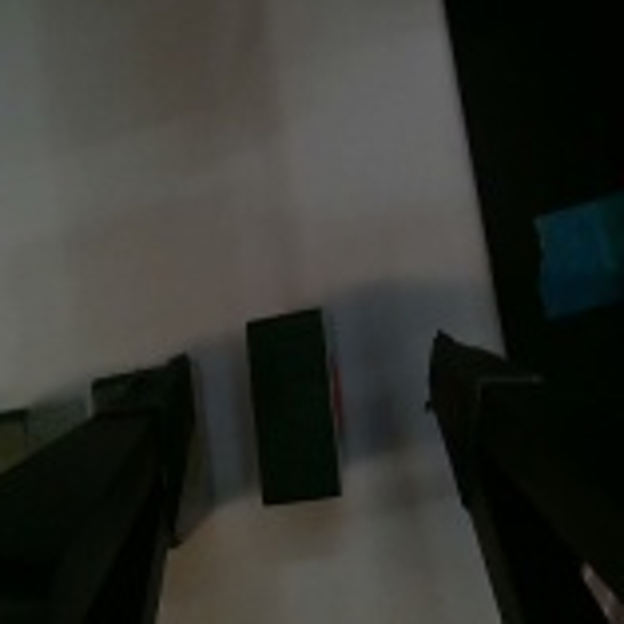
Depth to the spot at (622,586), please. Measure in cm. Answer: ~8.0 centimeters
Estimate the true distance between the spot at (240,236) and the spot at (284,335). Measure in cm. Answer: ~3.3 centimeters
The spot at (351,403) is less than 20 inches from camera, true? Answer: yes
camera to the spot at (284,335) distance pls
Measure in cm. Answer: ~18.2 centimeters
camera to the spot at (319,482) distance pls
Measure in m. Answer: ~0.176 meters
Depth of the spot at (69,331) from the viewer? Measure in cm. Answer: ~20.3 centimeters
